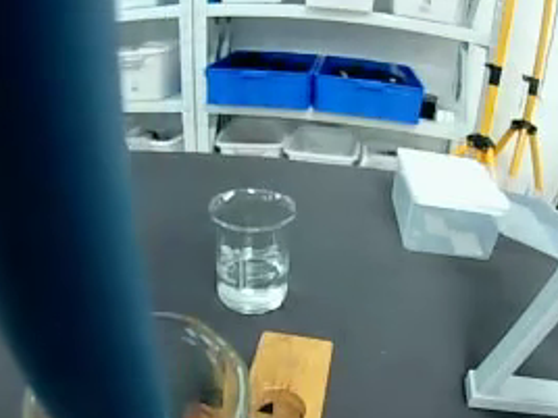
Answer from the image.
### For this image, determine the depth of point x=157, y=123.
~85.6 inches

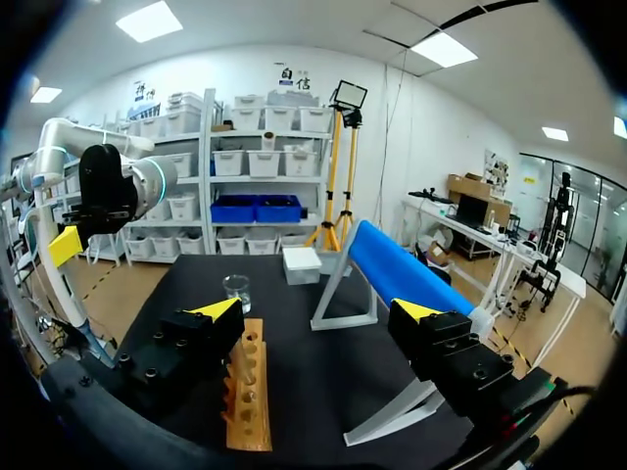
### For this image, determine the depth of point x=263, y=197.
~88.4 inches

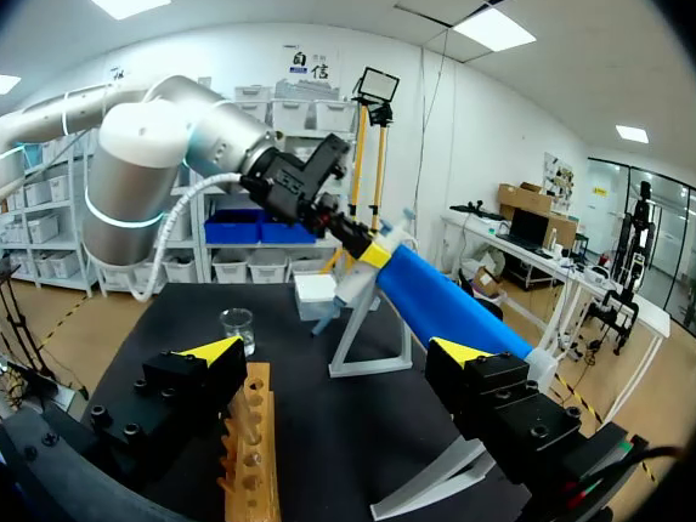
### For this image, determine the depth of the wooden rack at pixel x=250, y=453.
~8.2 inches

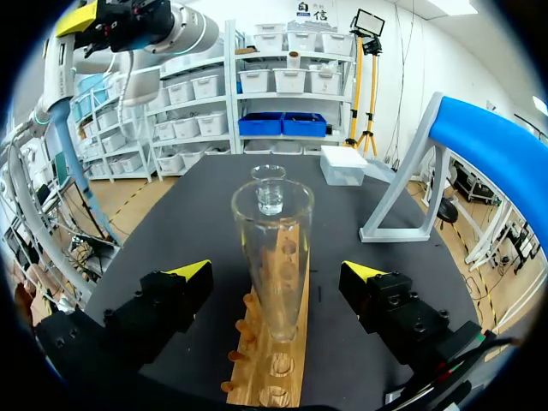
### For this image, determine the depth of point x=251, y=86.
~58.0 inches

